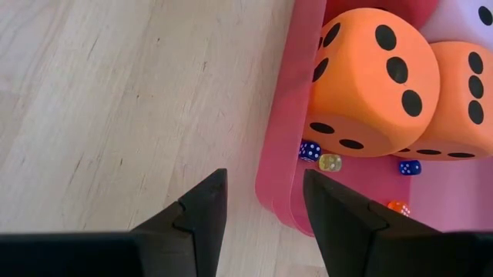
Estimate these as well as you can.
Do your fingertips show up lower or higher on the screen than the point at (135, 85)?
Lower

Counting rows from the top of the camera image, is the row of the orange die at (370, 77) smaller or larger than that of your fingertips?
Smaller

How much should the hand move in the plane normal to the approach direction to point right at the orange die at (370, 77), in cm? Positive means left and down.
-6.0, -3.8

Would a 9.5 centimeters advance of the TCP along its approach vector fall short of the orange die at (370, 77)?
No

